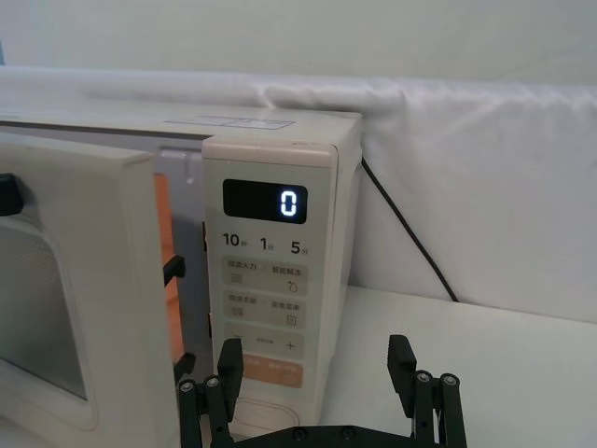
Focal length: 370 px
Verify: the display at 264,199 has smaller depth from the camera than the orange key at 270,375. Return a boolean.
true
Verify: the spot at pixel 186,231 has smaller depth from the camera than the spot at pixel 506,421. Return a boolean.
true
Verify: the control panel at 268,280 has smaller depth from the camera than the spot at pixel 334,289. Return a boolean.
true
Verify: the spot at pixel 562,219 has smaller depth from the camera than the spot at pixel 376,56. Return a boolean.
true
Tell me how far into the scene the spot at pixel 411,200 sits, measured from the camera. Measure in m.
0.490 m
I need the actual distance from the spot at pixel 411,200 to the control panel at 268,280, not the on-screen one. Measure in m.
0.312 m
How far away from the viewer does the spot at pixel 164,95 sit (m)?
0.514 m
